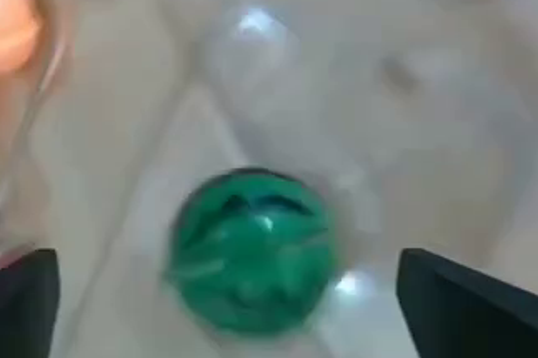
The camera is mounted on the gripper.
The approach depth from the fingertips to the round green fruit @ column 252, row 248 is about 3.5 in.
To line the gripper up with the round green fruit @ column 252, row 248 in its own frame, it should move 0.5 in to the right and 1.7 in down.
